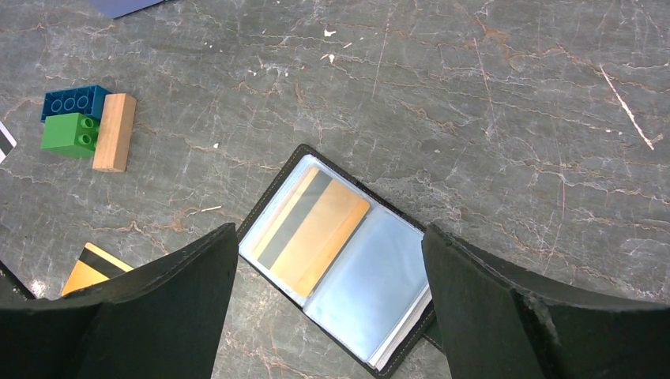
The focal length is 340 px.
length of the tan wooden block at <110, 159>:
3.0 in.
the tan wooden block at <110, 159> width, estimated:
1.1 in.
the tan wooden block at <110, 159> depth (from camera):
12.3 in.
